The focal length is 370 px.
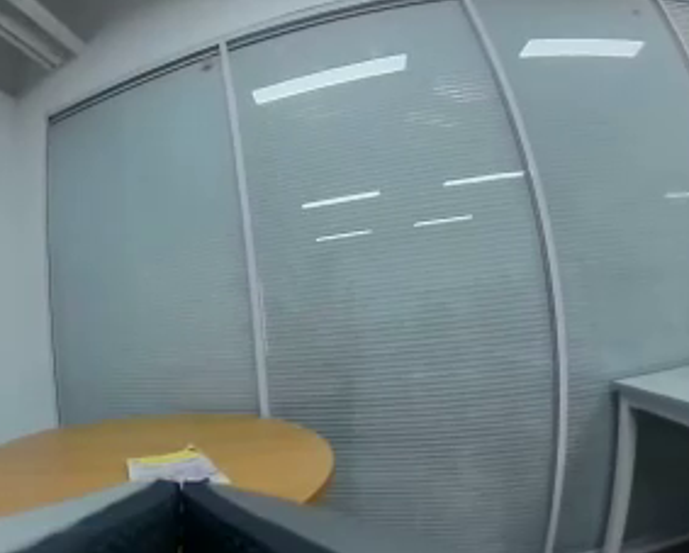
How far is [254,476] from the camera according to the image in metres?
0.709

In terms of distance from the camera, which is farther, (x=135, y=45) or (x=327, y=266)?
(x=135, y=45)

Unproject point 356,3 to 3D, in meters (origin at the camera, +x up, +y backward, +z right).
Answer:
(1.225, -1.562, 0.147)

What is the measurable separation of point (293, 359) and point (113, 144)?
1.387 metres

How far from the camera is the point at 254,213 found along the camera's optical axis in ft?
4.878

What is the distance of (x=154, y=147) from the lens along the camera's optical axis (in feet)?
5.063

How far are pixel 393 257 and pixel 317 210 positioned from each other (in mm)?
337

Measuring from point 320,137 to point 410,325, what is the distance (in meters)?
0.815

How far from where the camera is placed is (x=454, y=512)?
134.1cm

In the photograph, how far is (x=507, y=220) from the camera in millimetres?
1468

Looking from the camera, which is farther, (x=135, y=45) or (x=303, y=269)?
(x=135, y=45)

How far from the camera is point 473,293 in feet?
4.721

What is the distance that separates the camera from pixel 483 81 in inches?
60.52

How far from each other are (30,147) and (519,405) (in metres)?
2.738

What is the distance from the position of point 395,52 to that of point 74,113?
1697 mm

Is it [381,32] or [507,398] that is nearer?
[507,398]

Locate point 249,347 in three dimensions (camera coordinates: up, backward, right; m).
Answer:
(-0.283, -1.425, -0.364)

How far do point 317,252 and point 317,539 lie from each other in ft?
4.600

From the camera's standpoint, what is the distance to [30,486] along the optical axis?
509 mm

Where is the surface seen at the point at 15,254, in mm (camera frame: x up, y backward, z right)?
(154, -1447, -1737)

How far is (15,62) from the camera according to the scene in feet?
5.290
